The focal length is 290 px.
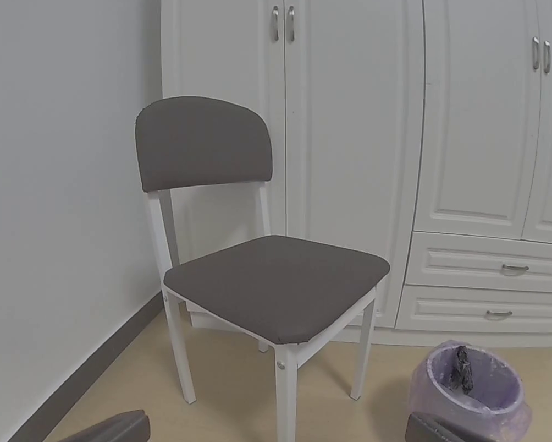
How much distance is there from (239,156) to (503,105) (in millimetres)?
796

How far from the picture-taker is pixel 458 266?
83.5 centimetres

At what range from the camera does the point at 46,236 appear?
0.672 m

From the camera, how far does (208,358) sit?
35.74 inches

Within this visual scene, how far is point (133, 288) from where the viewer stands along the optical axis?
3.445 ft

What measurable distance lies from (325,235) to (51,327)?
2.893ft

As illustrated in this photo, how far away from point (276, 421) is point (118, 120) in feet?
3.727

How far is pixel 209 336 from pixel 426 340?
0.842m

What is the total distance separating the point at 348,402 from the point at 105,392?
30.36 inches

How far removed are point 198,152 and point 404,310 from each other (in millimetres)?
823

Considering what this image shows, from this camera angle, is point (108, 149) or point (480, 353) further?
point (108, 149)

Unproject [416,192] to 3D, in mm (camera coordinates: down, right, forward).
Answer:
(-97, 422, 820)

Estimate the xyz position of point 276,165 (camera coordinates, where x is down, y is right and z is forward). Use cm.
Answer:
(-17.0, 0.1, 87.8)

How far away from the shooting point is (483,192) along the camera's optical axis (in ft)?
2.556

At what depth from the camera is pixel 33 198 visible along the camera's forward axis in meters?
0.635

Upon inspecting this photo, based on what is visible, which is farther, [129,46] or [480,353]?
[129,46]

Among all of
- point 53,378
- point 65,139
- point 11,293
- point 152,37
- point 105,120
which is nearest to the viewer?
point 11,293

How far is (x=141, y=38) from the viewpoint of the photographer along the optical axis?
1.056m

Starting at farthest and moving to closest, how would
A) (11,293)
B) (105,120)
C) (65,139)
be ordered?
1. (105,120)
2. (65,139)
3. (11,293)

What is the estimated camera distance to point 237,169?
0.724 meters

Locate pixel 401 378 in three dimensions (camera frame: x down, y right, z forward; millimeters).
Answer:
(494, 414, 783)

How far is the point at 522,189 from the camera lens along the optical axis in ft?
2.450

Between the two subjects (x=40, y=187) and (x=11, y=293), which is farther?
(x=40, y=187)
